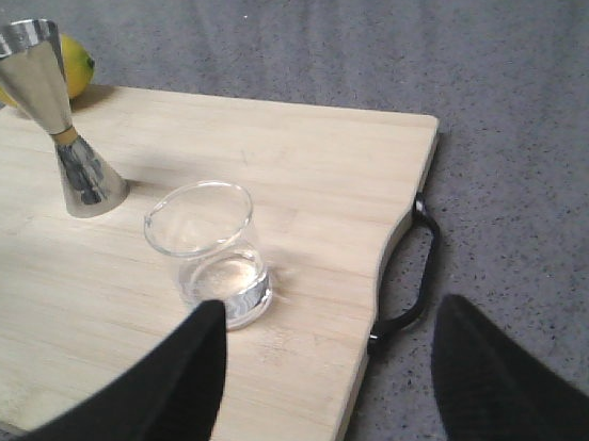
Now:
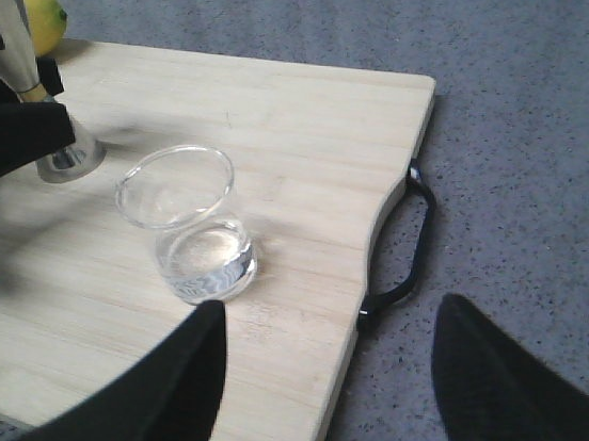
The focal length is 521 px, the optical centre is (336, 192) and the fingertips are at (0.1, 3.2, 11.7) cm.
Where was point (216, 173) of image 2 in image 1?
[235, 206]
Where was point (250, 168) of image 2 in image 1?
[265, 203]
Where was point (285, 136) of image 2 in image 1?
[298, 173]
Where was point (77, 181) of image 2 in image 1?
[103, 216]
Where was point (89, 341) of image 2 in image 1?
[115, 365]
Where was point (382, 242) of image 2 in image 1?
[390, 271]
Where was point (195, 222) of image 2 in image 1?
[215, 252]
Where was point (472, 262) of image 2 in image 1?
[476, 290]
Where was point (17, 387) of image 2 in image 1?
[48, 408]
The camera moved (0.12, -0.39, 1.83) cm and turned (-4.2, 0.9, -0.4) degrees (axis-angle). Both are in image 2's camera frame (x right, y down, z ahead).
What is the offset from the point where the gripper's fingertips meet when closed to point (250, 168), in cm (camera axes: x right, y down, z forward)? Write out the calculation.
Same point in image 1: (265, 203)
Lens distortion: small
Corrected for the turn = (265, 203) rotated by (4.2, -0.9, 0.4) degrees = (257, 164)
Parallax in x = 257 − 250 = 7 px, too small to triangulate
Depth ≈ 31.0 cm
Right of the camera = (x − centre x) × depth ÷ focal length = (250 − 336) × 31.0 ÷ 521 = -5.1 cm
Down from the camera = (y − centre y) × depth ÷ focal length = (168 − 192) × 31.0 ÷ 521 = -1.4 cm
From the fingertips = (right, down, depth) − fingertips = (-5.1, -1.4, 31.0) − (0.1, 3.2, 11.7) = (-5.2, -4.6, 19.3) cm
Would closing now pinch that exact spot? no
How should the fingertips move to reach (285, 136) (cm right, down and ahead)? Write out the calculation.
Same point in image 1: (298, 173)
Lens distortion: small
Corrected for the turn = (298, 173) rotated by (4.2, -0.9, 0.4) degrees = (290, 134)
Parallax in x = 290 − 285 = 5 px, too small to triangulate
Depth ≈ 32.8 cm
Right of the camera = (x − centre x) × depth ÷ focal length = (285 − 336) × 32.8 ÷ 521 = -3.2 cm
Down from the camera = (y − centre y) × depth ÷ focal length = (136 − 192) × 32.8 ÷ 521 = -3.5 cm
From the fingertips = (right, down, depth) − fingertips = (-3.2, -3.5, 32.8) − (0.1, 3.2, 11.7) = (-3.3, -6.7, 21.1) cm
Would closing now pinch that exact spot? no
